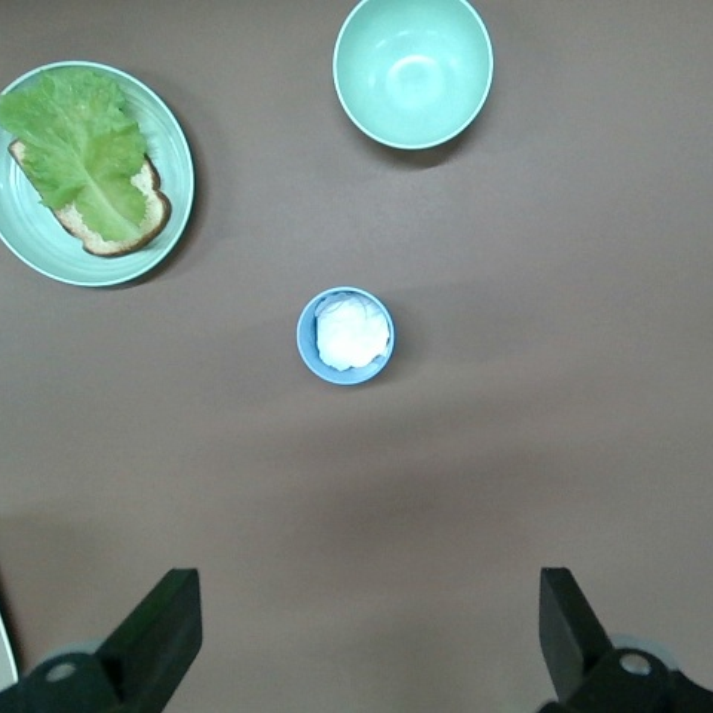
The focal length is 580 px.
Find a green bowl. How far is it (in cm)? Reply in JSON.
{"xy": [412, 67], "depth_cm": 51.9}
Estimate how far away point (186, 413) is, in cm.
57.8
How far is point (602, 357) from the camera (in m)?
0.569
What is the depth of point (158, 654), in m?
0.125
